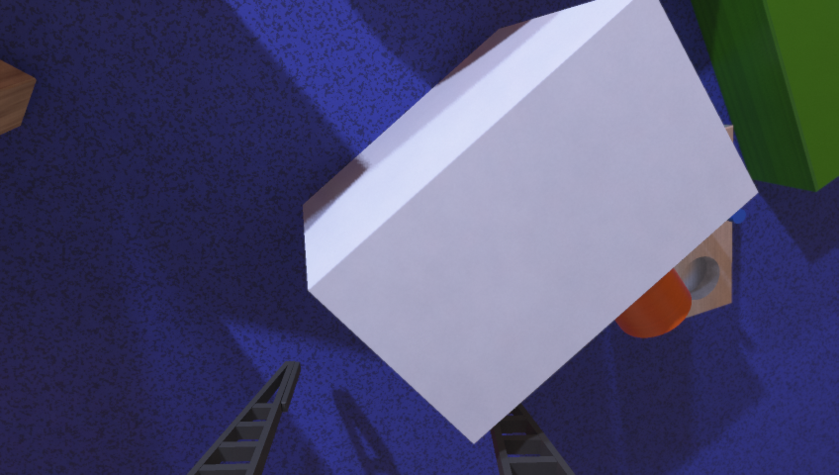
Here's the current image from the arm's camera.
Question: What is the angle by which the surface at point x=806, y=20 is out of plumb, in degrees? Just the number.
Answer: 90

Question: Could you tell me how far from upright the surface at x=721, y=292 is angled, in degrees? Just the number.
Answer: 90

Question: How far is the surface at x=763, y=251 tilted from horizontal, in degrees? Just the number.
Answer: 0

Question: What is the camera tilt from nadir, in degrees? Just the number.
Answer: 21

